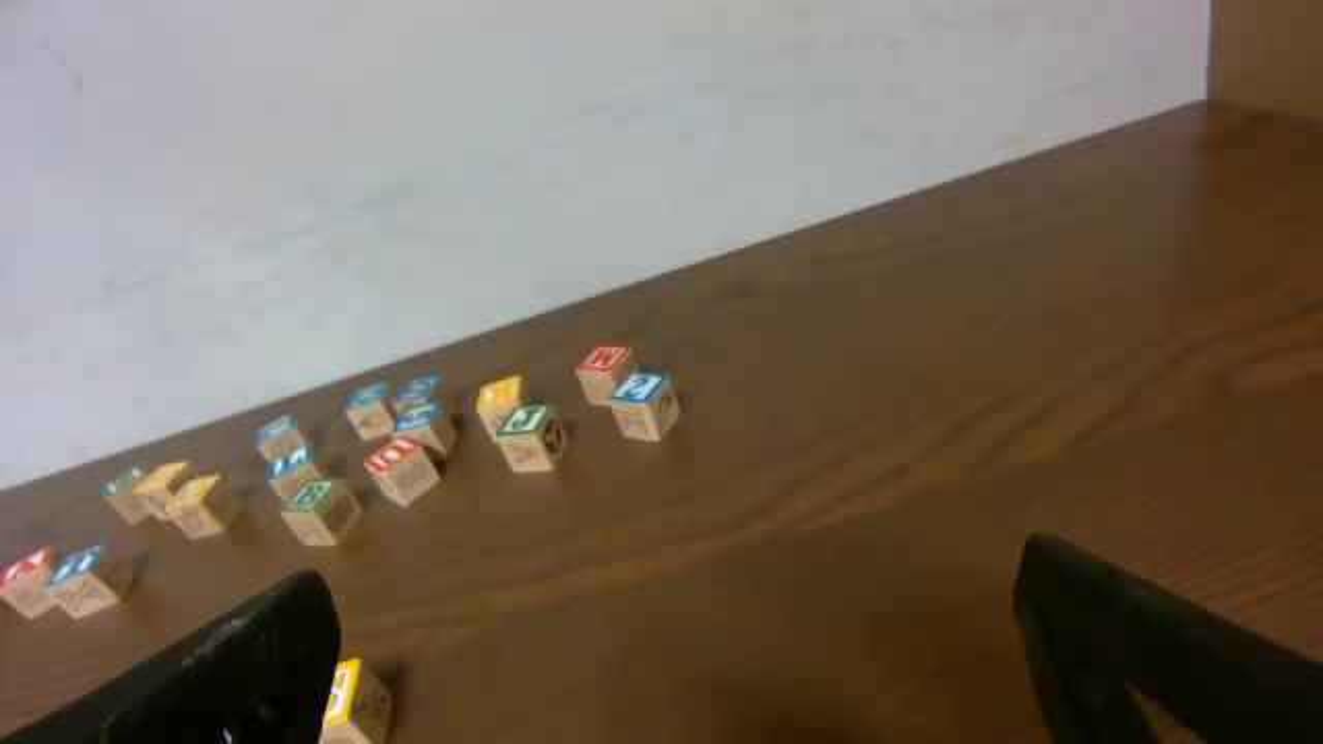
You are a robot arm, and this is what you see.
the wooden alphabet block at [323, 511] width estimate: 42 mm
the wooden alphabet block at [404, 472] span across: 34 mm
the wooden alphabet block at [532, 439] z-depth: 405 mm
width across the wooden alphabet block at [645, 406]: 39 mm
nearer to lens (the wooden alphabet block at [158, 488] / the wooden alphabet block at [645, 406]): the wooden alphabet block at [645, 406]
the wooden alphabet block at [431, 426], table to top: 30 mm
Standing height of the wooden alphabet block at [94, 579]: 31 mm
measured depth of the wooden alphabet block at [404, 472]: 424 mm
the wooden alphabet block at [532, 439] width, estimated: 41 mm
